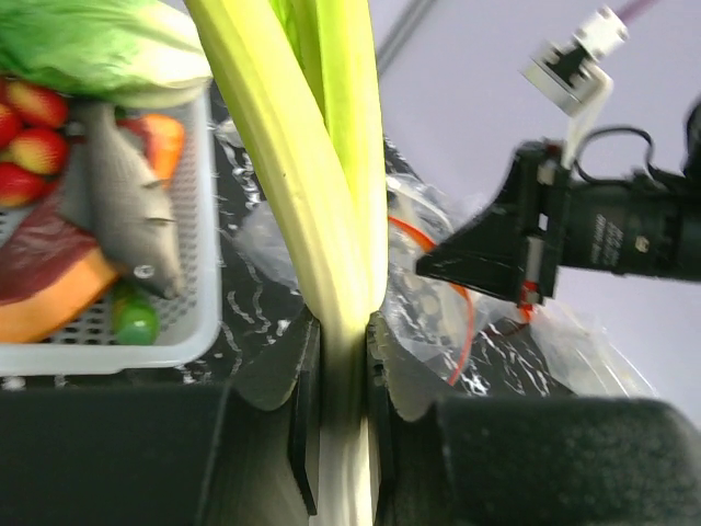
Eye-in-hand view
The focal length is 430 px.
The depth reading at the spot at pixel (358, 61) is 12 cm.
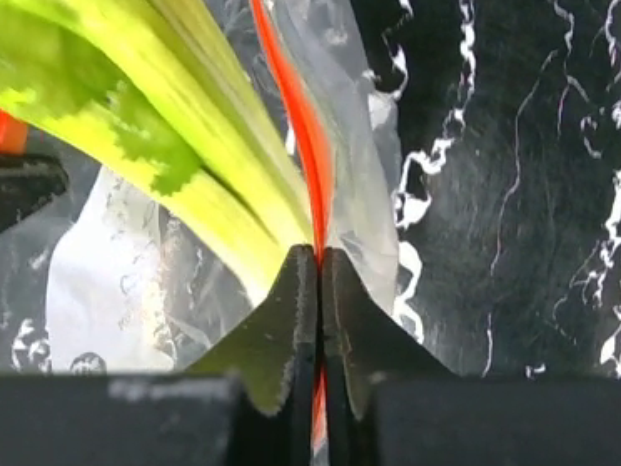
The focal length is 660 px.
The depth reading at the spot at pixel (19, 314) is 42 cm.
